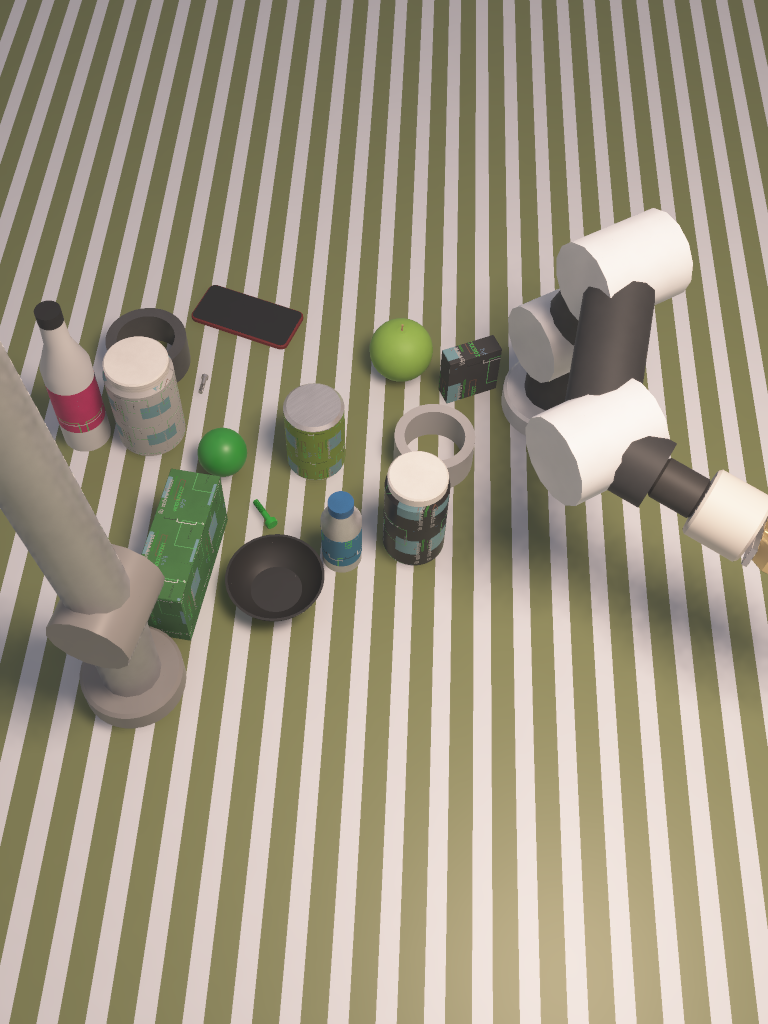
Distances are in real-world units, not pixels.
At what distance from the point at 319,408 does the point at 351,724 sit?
0.376 metres

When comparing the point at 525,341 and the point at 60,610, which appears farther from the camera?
the point at 525,341

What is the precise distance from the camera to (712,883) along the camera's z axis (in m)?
1.198

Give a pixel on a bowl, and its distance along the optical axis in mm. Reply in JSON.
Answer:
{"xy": [274, 577], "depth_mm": 1380}

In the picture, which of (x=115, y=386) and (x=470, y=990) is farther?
(x=115, y=386)

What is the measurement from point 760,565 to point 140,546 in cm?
72.2

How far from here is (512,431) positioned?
4.951 ft

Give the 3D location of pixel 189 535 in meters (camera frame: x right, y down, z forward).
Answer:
(-0.219, 0.026, 1.302)

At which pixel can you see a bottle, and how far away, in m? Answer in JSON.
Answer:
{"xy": [70, 382], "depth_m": 1.364}

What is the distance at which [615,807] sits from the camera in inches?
48.82

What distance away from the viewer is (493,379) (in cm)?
152.7

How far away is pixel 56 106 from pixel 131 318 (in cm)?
52.5

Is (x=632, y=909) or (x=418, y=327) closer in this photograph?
(x=632, y=909)

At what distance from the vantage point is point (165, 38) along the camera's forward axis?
1.939m

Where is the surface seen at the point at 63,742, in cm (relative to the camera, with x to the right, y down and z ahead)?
(-35.2, 25.3, 126.8)

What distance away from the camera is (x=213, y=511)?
1342 mm

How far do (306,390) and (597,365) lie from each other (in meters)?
0.389

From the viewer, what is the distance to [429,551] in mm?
1371

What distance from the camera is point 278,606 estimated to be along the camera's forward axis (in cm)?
135.9
